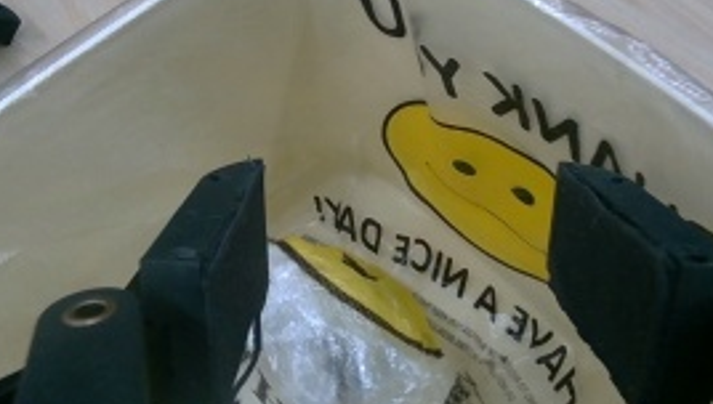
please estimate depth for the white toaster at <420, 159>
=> Not found.
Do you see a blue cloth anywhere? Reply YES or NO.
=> NO.
Roughly how far is pixel <442, 75> from pixel <49, 65> in the actual scene?
=> 10.2 cm.
What's the z-distance of the plastic bag at <461, 158> from the camera?
=> 19.0 cm.
Between pixel <360, 360> and pixel <51, 253>, what's the distance?
=> 10.2 cm.
